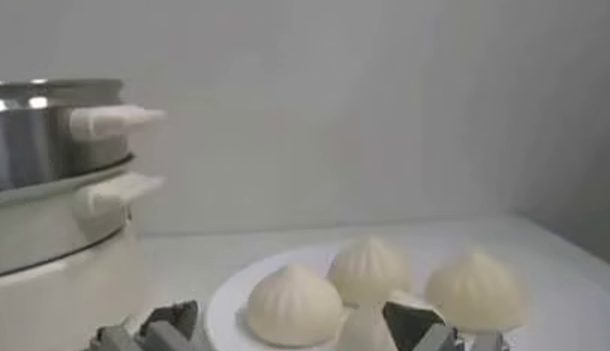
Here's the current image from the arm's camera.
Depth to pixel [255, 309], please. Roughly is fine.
Approx. 39 centimetres
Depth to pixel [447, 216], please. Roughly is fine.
Approx. 75 centimetres
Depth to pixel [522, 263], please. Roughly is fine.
Approx. 52 centimetres
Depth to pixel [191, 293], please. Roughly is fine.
Approx. 48 centimetres
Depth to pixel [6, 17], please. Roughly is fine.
Approx. 67 centimetres
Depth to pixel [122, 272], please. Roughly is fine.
Approx. 42 centimetres
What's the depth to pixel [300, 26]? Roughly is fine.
Approx. 69 centimetres
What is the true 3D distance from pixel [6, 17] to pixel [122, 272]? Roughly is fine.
Approx. 46 centimetres
